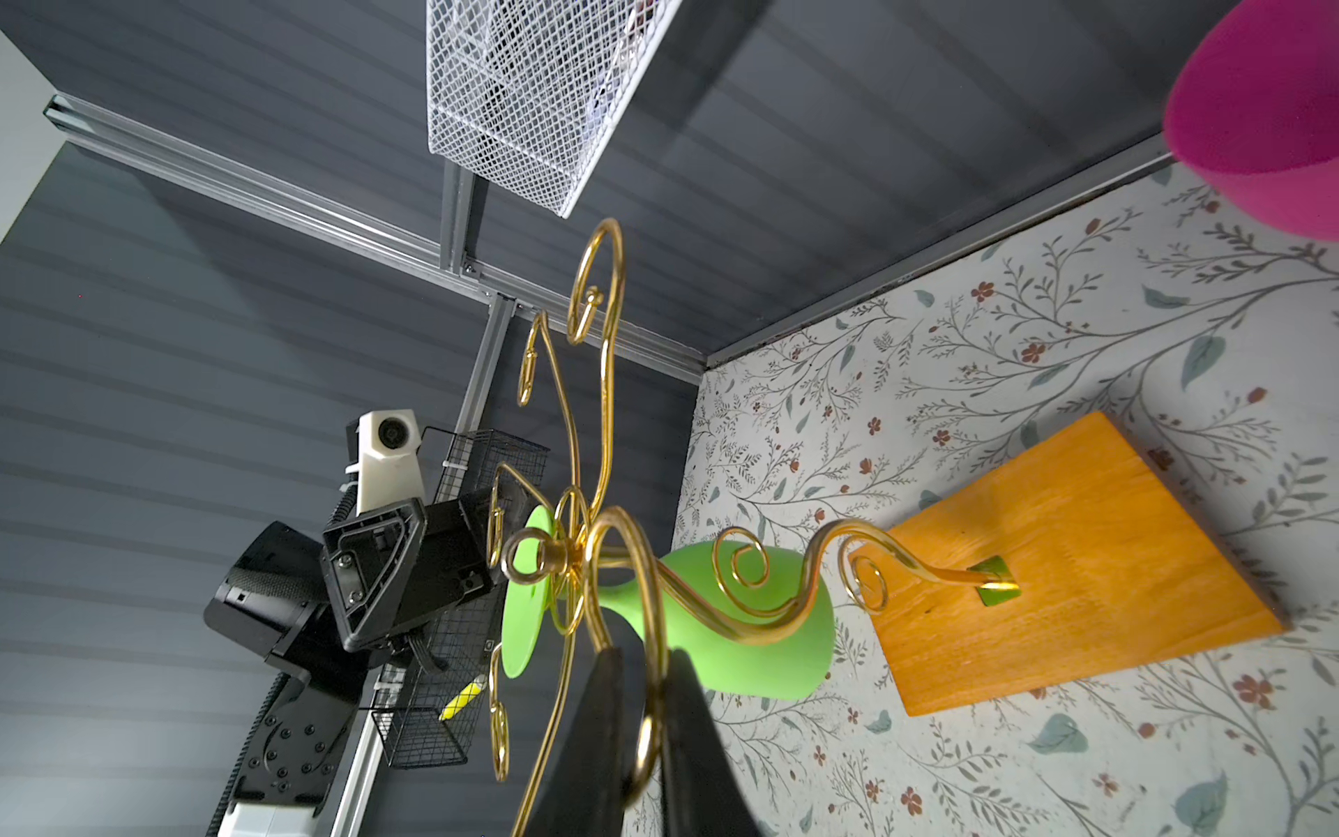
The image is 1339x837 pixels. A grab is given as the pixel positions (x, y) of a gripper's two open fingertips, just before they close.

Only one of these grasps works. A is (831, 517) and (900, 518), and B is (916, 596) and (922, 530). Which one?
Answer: B

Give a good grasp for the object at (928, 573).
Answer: [[902, 547], [920, 594]]

